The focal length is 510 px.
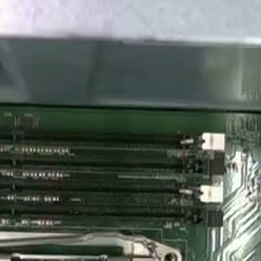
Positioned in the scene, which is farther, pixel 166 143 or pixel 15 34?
pixel 166 143

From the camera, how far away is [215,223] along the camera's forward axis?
21.3 cm

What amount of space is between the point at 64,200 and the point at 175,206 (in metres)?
0.047

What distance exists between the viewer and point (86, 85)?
0.164 meters

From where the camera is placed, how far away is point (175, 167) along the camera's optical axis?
0.213m

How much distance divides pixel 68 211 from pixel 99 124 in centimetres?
3.8

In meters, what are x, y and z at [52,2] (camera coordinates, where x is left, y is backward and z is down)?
(0.010, -0.064, -0.016)

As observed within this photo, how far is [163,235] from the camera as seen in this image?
214 mm

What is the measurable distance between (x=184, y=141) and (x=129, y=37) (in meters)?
0.151

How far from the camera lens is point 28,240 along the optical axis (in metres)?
0.203

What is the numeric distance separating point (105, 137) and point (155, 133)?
0.068 ft

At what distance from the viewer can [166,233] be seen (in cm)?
21.4

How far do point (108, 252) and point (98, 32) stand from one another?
0.156 m

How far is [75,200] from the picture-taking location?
8.18 inches

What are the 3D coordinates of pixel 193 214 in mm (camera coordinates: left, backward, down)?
(-26, -209, 35)

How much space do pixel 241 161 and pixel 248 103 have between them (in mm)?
35

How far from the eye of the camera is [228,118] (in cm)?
22.1

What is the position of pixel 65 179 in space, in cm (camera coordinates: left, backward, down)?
(2.7, -20.8, 2.0)

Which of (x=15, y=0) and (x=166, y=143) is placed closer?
(x=15, y=0)

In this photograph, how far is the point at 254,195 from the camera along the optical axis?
22.0cm
